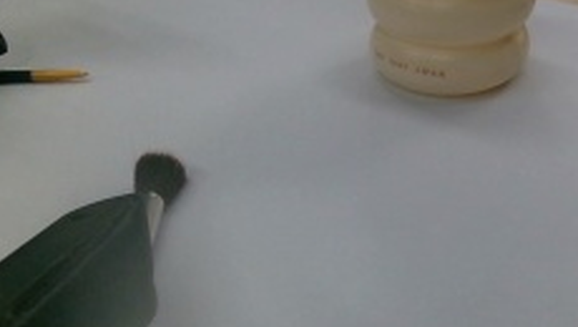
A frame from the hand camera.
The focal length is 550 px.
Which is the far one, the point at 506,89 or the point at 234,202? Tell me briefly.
The point at 506,89 is deeper.
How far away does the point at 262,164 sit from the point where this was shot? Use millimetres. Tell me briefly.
It's 299 millimetres away.
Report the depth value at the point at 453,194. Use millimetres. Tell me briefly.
258 millimetres or so.
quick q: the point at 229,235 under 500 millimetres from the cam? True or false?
true
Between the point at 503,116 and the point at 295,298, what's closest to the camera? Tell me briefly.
Looks like the point at 295,298.
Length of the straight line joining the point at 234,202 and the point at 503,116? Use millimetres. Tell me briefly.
About 162 millimetres apart.
